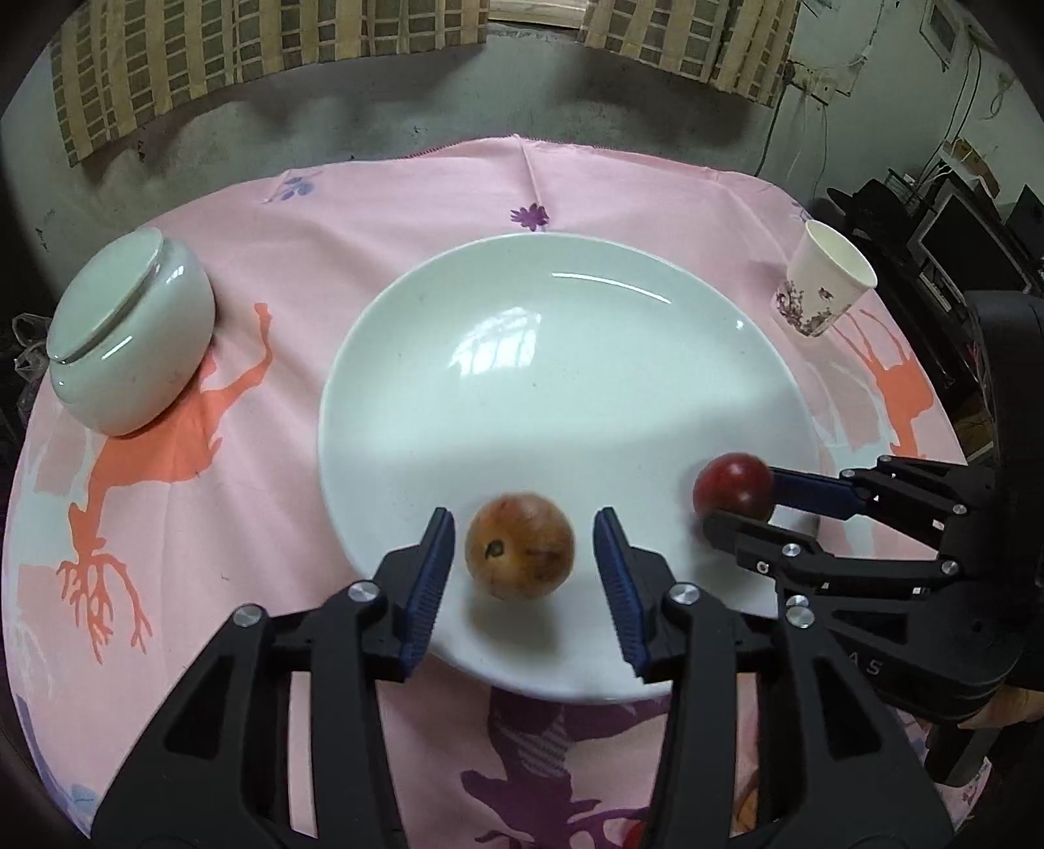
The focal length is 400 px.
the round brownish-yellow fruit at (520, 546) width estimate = 40 millimeters
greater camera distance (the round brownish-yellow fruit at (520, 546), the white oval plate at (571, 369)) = the white oval plate
